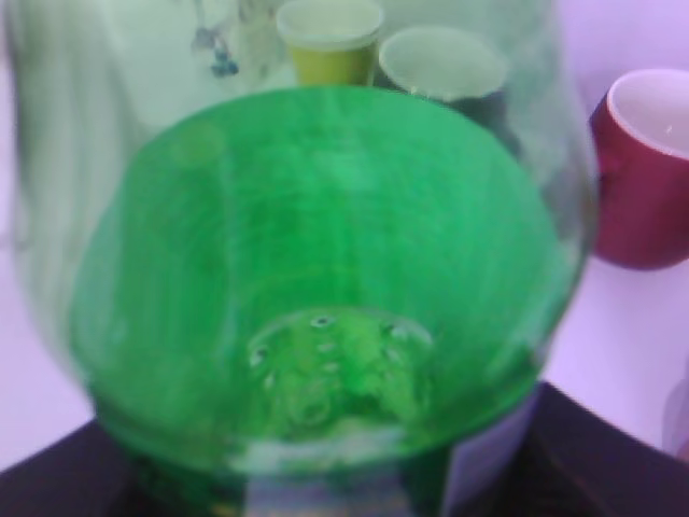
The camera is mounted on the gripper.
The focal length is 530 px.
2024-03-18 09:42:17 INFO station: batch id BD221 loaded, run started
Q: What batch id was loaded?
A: The batch id loaded was BD221.
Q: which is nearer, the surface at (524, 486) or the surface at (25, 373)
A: the surface at (524, 486)
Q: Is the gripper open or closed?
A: Partly open, with its fingers apart.
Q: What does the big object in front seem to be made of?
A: It seems to be made of see-through plastic or glass.
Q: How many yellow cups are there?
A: Just one.
